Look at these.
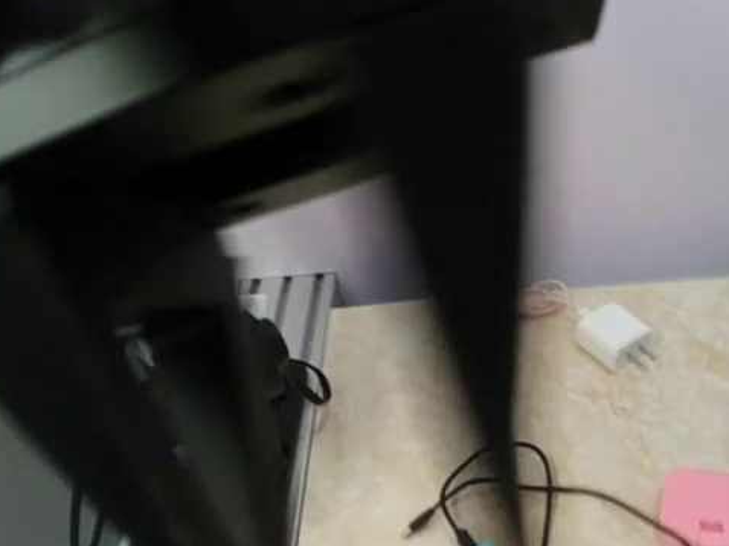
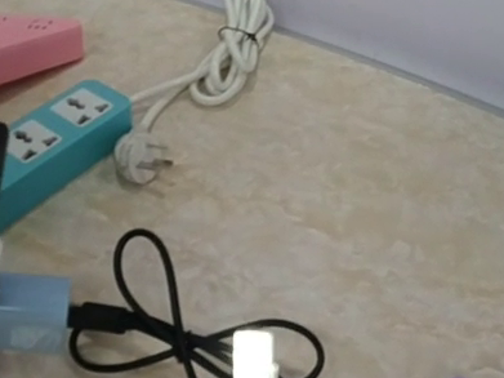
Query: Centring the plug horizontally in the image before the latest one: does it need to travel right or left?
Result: left
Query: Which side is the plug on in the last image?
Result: left
